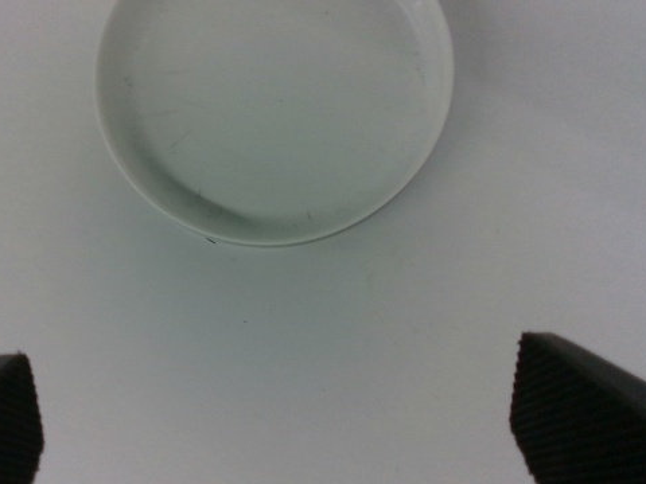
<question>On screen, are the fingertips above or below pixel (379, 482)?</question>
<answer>above</answer>
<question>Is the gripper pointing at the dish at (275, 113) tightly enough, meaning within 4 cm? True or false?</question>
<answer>true</answer>
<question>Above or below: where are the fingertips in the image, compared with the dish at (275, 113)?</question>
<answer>below</answer>
